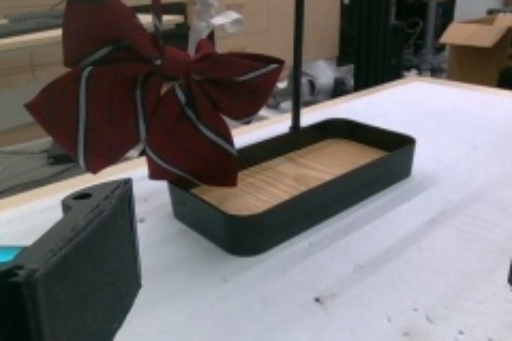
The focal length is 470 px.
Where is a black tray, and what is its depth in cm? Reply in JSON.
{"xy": [318, 168], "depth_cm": 39.9}
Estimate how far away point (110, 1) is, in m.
0.255
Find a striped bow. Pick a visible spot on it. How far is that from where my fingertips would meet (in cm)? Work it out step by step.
Where the fingertips would meet: at (318, 213), depth ≈ 11.4 cm
Striped bow: at (140, 95), depth ≈ 28.6 cm
Forward = object depth − fingertip depth = 28.6 − 11.4 = 17.2 cm
Right of the fingertips ≈ -9.5 cm
Down from the fingertips ≈ -6.1 cm
Straight-line distance = √(forward² + right² + down²) = √(17.2² + (-9.5)² + (-6.1)²) = 20.6 cm
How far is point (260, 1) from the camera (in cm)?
300.5
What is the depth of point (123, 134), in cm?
29.3
